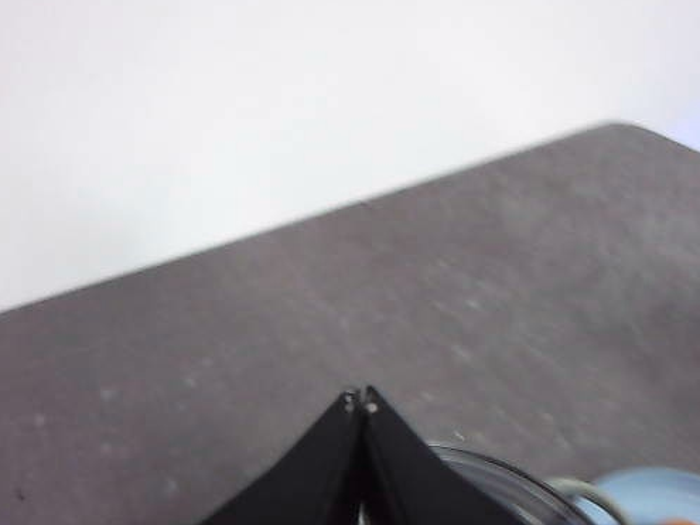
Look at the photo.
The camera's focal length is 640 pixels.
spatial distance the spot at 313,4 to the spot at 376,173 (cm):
26.7
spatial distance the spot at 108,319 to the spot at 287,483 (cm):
72.5
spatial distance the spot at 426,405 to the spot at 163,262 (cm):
41.4
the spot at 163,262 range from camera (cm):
85.1
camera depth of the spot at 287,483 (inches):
3.5
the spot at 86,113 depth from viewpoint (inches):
28.0
